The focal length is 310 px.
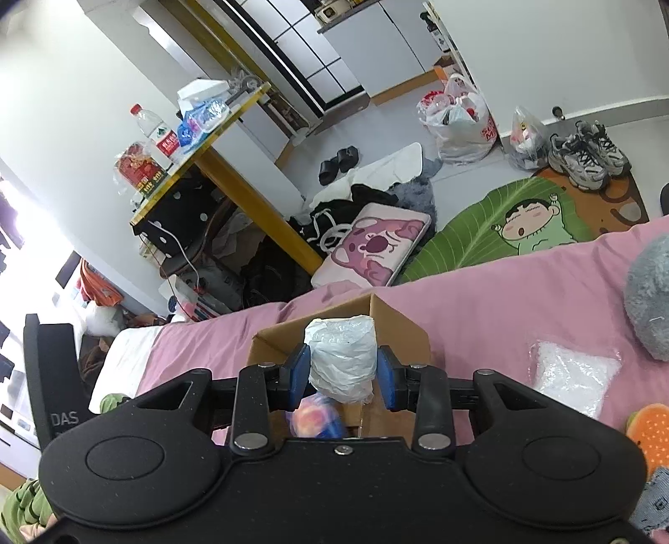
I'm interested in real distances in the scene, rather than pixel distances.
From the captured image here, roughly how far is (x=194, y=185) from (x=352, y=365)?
128.3 cm

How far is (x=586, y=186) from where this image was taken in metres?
0.690

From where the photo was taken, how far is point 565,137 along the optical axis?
0.734m

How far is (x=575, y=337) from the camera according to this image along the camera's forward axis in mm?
195

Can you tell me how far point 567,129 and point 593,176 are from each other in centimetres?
25.2

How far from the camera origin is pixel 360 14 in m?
1.517

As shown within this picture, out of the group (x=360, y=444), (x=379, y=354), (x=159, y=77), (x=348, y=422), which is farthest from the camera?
(x=159, y=77)

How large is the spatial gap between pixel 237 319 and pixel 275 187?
1.194 metres

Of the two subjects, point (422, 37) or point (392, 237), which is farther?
point (422, 37)

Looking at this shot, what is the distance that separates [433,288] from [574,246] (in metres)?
0.155

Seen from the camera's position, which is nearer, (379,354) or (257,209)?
(379,354)

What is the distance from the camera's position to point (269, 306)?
1.558 feet

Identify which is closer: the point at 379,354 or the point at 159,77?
the point at 379,354

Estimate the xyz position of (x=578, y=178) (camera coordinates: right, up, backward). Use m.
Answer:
(0.704, 0.297, -0.704)

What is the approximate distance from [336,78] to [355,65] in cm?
64.1

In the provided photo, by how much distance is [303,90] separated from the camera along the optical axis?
2.508 m

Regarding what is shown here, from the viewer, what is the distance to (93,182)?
3.426 feet

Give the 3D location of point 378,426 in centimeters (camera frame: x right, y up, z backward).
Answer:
(2.0, -8.5, -16.3)

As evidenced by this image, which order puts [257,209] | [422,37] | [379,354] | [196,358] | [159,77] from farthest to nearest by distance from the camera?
[422,37] → [159,77] → [257,209] → [196,358] → [379,354]

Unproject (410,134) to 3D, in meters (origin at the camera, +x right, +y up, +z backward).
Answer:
(0.353, 0.759, -1.519)

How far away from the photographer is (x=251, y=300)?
46.61 inches

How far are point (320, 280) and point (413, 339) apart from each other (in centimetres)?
80.3

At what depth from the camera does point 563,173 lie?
0.786m
